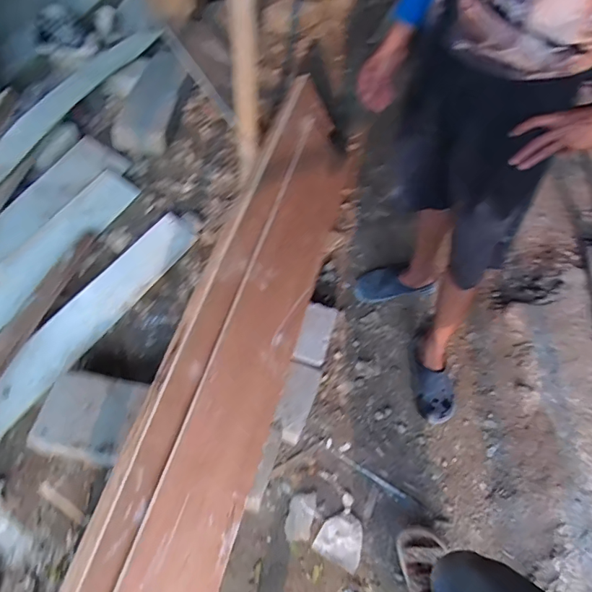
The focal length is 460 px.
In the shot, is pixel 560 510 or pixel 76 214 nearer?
pixel 560 510

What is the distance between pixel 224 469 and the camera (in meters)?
1.119

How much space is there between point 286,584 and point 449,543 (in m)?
0.426

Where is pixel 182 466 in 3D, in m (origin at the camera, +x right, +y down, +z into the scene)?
(-0.256, 0.385, 1.046)

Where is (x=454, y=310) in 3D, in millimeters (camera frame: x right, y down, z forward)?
(533, 47, 1562)

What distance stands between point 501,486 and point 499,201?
2.556 ft

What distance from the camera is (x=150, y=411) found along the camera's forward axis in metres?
1.065

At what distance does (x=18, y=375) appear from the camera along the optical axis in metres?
1.420

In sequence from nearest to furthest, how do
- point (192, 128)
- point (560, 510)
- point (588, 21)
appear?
point (588, 21), point (560, 510), point (192, 128)

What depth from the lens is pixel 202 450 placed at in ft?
3.573

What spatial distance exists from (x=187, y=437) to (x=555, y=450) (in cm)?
100.8

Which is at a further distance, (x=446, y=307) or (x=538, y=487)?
(x=446, y=307)

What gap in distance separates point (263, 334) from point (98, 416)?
19.52 inches

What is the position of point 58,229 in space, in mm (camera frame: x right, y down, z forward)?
(-909, -252, 1773)

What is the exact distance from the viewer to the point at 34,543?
3.928ft

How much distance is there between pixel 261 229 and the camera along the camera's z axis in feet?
4.584

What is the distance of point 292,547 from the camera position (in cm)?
118.2

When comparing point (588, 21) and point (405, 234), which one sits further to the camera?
point (405, 234)

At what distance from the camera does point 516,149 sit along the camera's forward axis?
97.7 centimetres

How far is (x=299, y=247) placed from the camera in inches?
61.07

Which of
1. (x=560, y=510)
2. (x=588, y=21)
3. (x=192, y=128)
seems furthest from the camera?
(x=192, y=128)

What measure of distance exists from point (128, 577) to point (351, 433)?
68.8cm

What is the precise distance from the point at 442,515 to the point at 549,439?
38.1 cm
